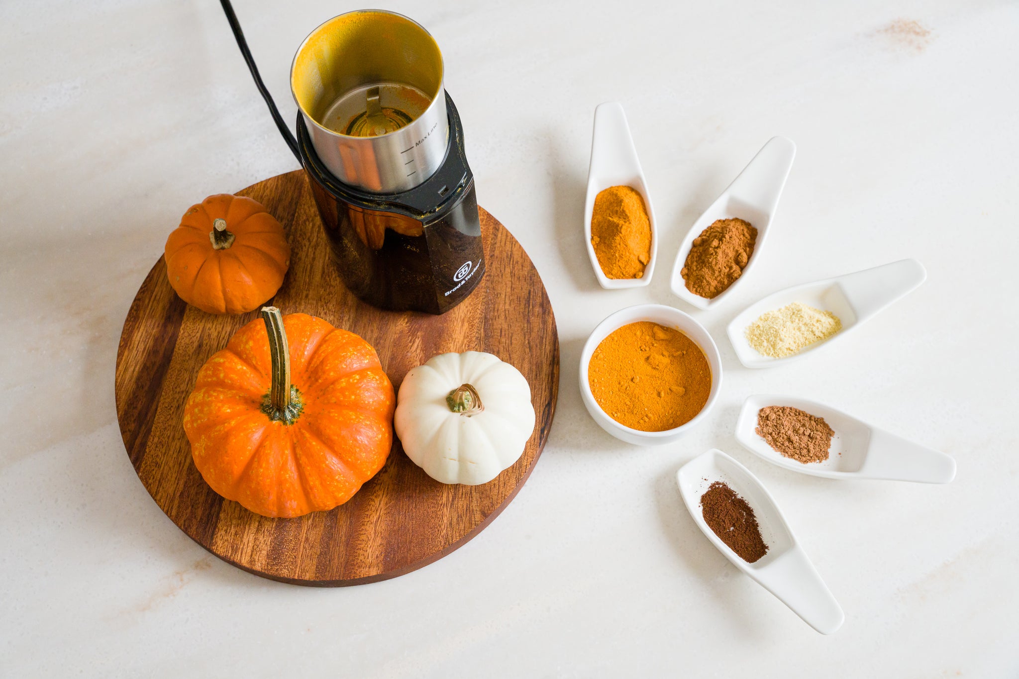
### Which is closer: the white ceramic spoon dish at (848, 447), point (921, 82)?
A) the white ceramic spoon dish at (848, 447) B) point (921, 82)
A

### Given the large orange pumpkin at (289, 417) and the white ceramic bowl, return the one farther from the camera.
A) the white ceramic bowl B) the large orange pumpkin
A

### What's the depth to the stainless steel grinder cup?
A) 504 mm B) 1099 mm
A

### Please verify whether the lens is less than 300 mm from the white pumpkin at (463, 417).
A) No B) Yes
A

### From the camera's point of view, is point (149, 109) more than 2000 mm away?
A) Yes B) No
B

### Answer this for the image: the electric spice grinder closer to the camera than point (38, 21)?
A) Yes B) No
A

### I'd like the distance from the camera to point (329, 534).
A) 519 mm B) 1428 mm C) 861 mm
A

